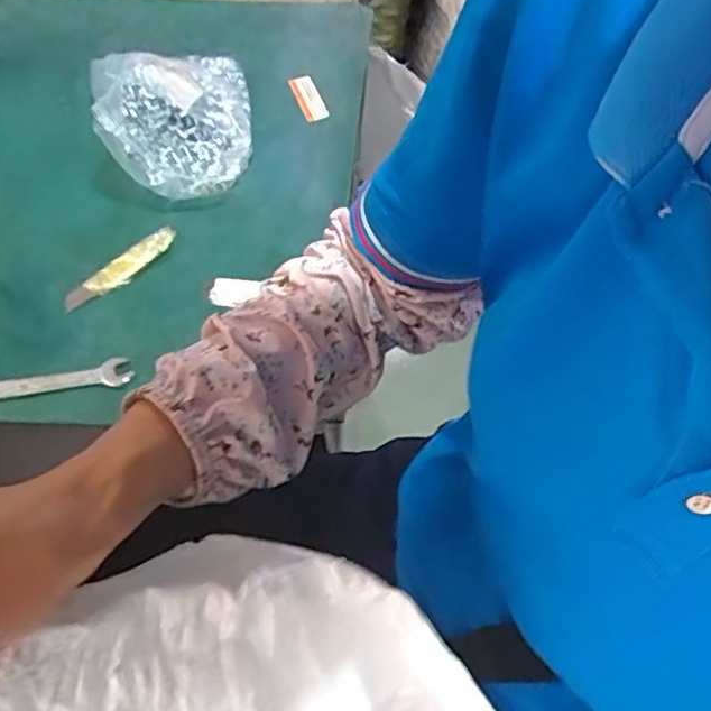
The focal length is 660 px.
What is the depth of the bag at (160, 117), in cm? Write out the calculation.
Opposite edges: (92, 125), (251, 125)
True size across the line of sight ≈ 16.8 cm
Size in the image = 251 − 92 = 159 px
Distance = focal length × true size ÷ size in the image = 660 × 16.8 ÷ 159 = 69.7 cm
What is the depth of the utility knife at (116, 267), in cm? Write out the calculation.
Opposite edges: (65, 310), (175, 231)
True size across the line of sight ≈ 12.0 cm
Size in the image = √((175 − 65)² + (310 − 231)²) = 135 px
Distance = focal length × true size ÷ size in the image = 660 × 12.0 ÷ 135 = 58.7 cm
